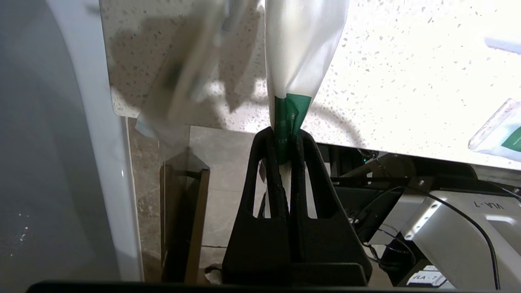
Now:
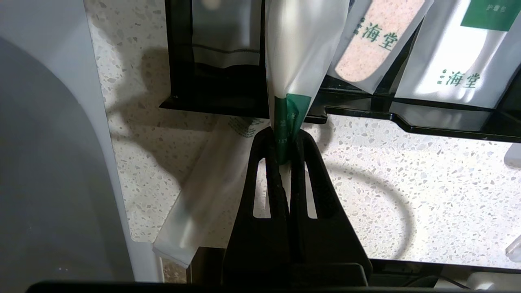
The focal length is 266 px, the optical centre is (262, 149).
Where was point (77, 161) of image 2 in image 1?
[36, 96]
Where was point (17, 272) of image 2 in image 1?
out of view
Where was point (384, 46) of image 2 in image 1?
out of view
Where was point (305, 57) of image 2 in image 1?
moved
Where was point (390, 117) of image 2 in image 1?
out of view
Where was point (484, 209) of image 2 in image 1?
[458, 93]
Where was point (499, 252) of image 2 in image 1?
[462, 143]
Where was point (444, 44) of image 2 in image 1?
out of view
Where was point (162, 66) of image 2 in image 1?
out of view
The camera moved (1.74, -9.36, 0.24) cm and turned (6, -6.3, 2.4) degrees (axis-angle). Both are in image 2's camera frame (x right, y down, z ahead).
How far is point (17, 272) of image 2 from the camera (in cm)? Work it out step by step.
Match in image 1: out of view, so can't triangulate
Estimated depth ≈ 116.9 cm
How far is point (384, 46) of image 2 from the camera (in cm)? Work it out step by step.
Match in image 1: out of view, so can't triangulate
Estimated depth ≈ 15.1 cm
